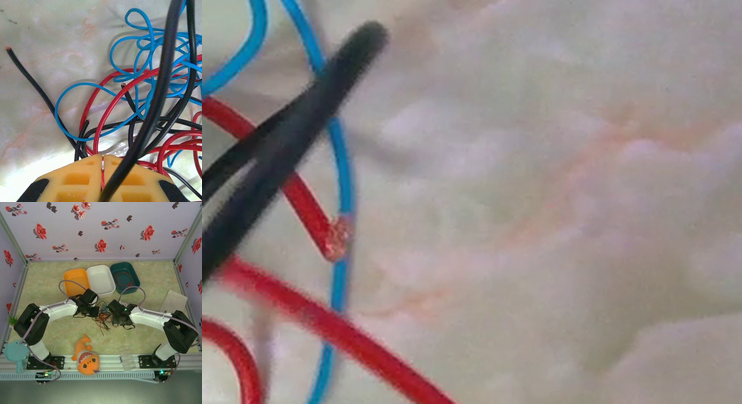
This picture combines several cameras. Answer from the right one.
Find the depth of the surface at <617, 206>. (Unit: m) 0.113 meters
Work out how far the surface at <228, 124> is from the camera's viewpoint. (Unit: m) 0.120 meters
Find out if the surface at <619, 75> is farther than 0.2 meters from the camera no
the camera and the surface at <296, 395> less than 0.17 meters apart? yes
